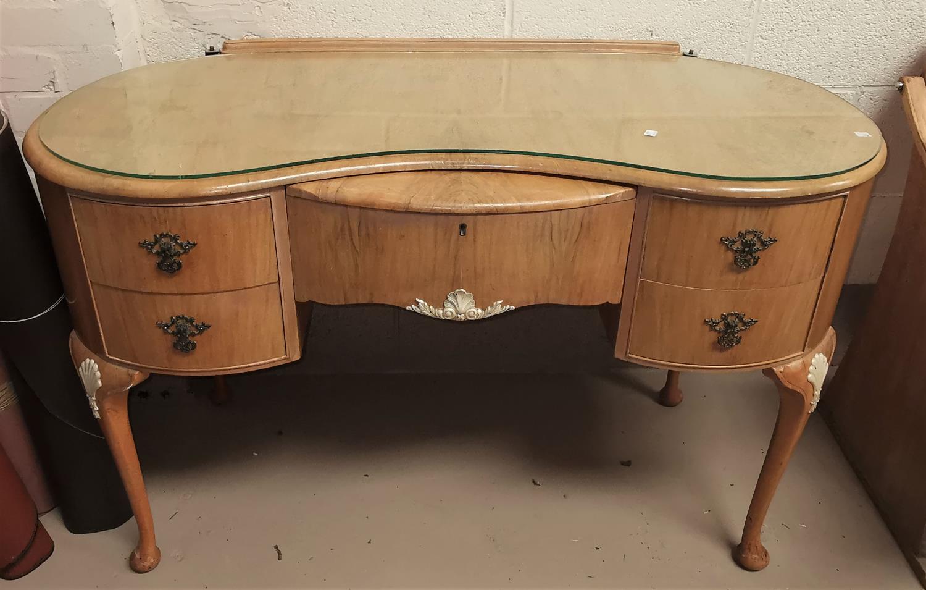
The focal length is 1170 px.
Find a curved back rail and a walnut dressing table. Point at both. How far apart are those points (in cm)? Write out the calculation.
Curved back rail: pixel (455, 44), depth ≈ 200.7 cm
Walnut dressing table: pixel (452, 207), depth ≈ 155.7 cm
Offset across the image ≈ 31.3 cm
Depth offset = 200.7 − 155.7 = 45.0 cm
Straight-line distance = √(offset across the image² + depth offset²) = √(31.3² + 45.0²) = 54.8 cm
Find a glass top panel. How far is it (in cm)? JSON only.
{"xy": [454, 116], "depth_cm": 170.6}
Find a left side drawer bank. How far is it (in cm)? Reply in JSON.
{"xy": [181, 283], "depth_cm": 162.6}
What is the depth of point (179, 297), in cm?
164.1
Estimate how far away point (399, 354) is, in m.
2.41
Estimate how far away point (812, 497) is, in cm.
212.4
